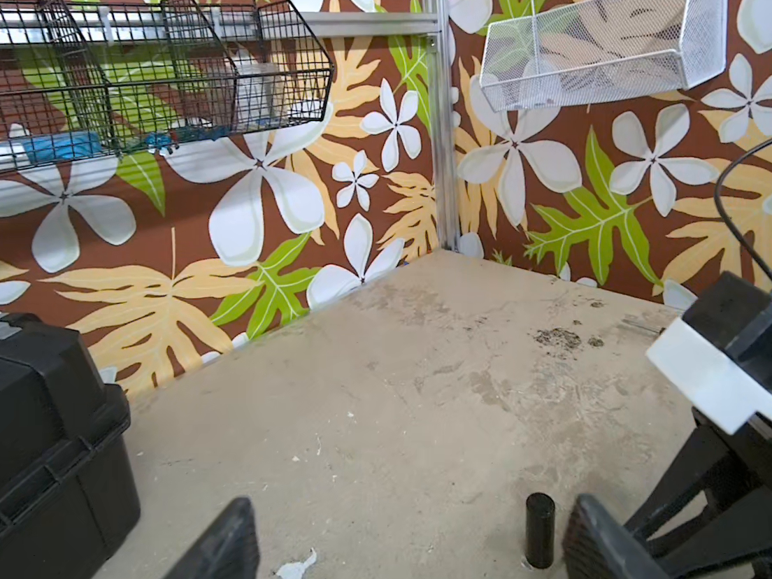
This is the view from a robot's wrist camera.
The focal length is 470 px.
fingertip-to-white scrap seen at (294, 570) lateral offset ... Left 0.092 m.
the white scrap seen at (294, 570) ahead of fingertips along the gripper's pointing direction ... 0.150 m.
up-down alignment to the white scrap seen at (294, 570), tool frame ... Down 0.264 m.
